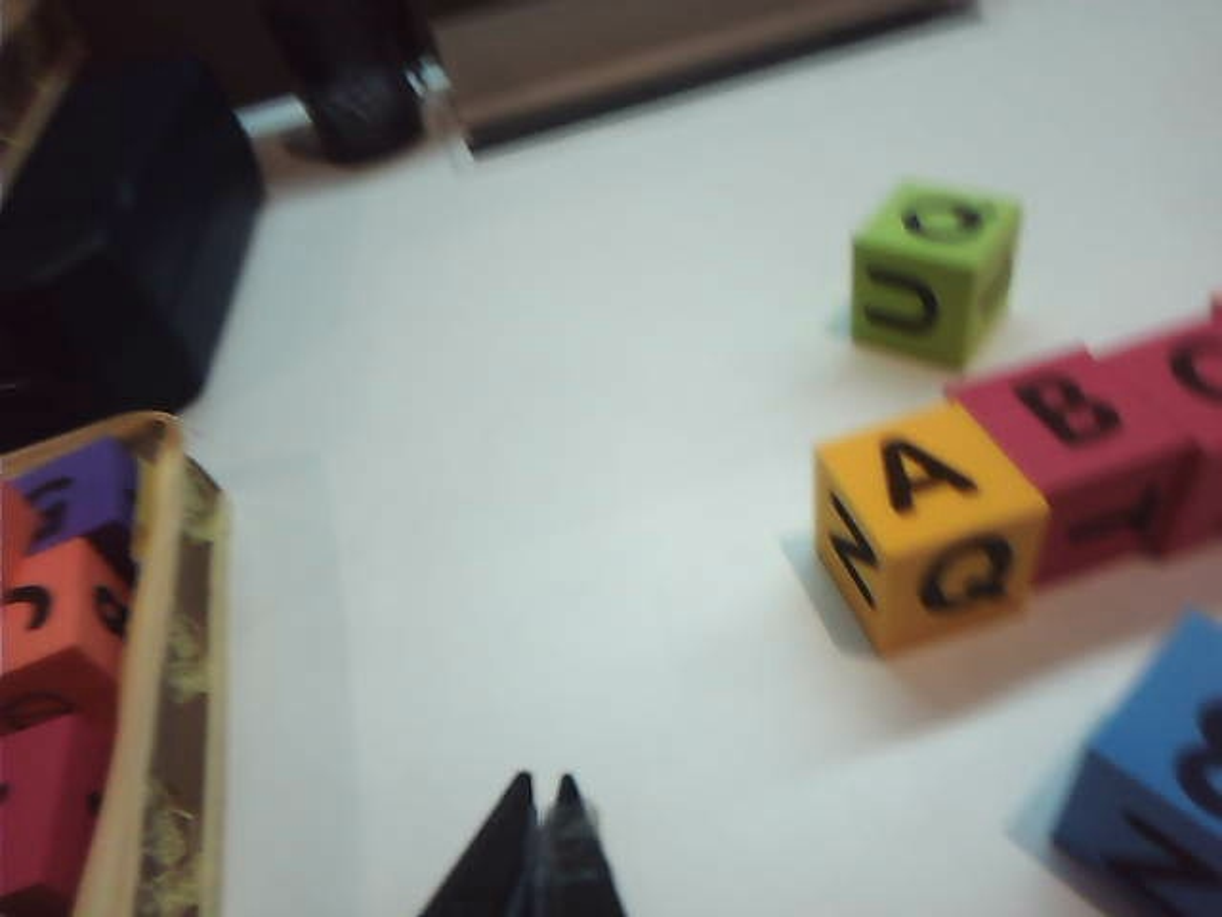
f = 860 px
Question: Should a planner that only sees the right half of the picture be able to grasp the yellow-orange block at (930,524)?
Answer: yes

Question: Which half of the picture (right or left) would you mask so that the yellow-orange block at (930,524) stays visible?
Answer: left

Question: If a level laser beam moves downward across the image from its top, which of the yellow-orange block at (930,524) or the blue block at (1142,810) does it cross first?
Answer: the yellow-orange block

Question: If the image is read out row by row starting from the top, is the blue block at (1142,810) reached after the lime-green cube at (936,253)?
Answer: yes

Question: If pixels are streamed from the bottom row upward, does the yellow-orange block at (930,524) arrive before the lime-green cube at (936,253)?
Answer: yes

Question: Would a gripper nudging the blue block at (1142,810) straight to the image's closest side edge push it right or left?
Answer: right

